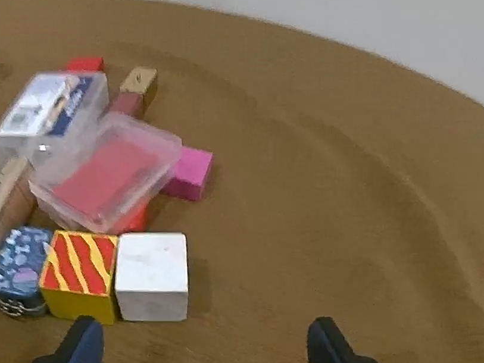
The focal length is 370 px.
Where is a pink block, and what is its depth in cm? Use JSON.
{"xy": [191, 171], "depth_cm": 21.8}
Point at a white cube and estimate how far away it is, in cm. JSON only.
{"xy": [152, 260], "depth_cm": 16.8}
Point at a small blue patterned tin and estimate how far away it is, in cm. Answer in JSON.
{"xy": [23, 254], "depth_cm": 17.0}
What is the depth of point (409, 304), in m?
0.18
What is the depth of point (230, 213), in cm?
22.1
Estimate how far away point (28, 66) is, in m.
0.32
